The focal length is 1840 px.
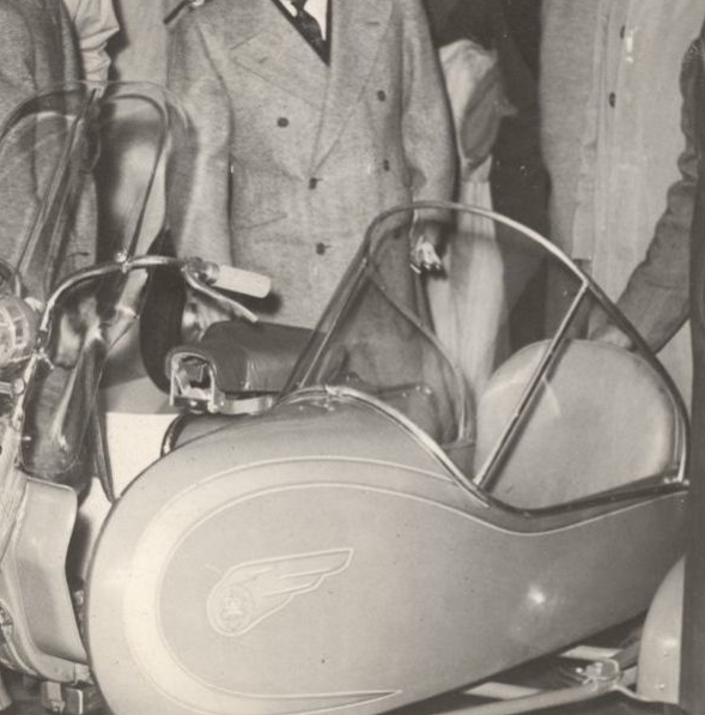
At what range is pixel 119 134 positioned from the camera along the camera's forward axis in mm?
2962

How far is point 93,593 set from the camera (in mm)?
2522

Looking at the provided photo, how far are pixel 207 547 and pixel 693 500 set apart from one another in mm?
686

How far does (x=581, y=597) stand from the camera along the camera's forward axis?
294cm

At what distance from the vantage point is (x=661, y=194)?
366cm

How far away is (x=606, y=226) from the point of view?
374 centimetres

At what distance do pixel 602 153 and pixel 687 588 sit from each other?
1353 mm

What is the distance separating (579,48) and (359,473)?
157 cm

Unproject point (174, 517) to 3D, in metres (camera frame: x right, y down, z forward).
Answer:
(-0.24, 0.22, 2.50)

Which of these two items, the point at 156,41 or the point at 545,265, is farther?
the point at 156,41

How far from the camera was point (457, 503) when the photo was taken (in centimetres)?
270

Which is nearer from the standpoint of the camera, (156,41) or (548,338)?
(548,338)

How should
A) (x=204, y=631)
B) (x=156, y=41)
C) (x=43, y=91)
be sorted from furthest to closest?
(x=156, y=41) → (x=43, y=91) → (x=204, y=631)

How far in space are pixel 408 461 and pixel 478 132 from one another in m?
1.86

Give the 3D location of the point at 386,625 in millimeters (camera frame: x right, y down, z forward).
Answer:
(48, 384, 2653)

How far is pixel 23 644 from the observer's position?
113 inches

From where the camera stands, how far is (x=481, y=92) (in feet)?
14.3

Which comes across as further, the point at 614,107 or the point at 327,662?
the point at 614,107

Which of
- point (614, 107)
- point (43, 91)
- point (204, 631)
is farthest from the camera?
point (614, 107)

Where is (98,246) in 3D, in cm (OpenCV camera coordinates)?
(-40, -18, 292)

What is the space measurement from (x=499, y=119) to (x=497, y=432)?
62.3 inches

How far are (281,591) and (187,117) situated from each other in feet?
4.97

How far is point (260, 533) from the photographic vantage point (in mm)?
2538
